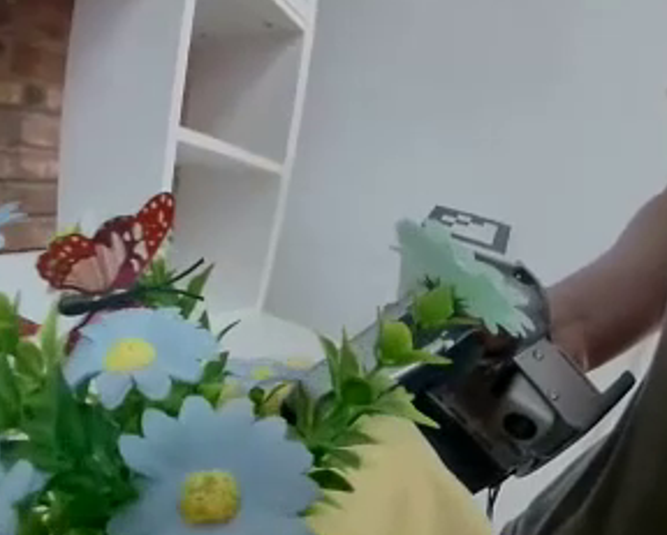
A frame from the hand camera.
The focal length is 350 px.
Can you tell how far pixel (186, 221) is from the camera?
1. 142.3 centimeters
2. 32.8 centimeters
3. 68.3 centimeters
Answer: 3. 68.3 centimeters
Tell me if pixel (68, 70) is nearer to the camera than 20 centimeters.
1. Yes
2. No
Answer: 2. No
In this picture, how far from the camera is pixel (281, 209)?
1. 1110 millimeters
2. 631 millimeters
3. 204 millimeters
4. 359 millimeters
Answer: 2. 631 millimeters
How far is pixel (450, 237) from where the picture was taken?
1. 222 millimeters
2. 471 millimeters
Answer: 1. 222 millimeters
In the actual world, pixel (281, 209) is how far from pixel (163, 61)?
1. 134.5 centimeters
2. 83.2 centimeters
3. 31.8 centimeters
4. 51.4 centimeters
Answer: 3. 31.8 centimeters
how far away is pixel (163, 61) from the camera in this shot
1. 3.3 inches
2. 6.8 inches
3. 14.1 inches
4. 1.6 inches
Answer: 3. 14.1 inches
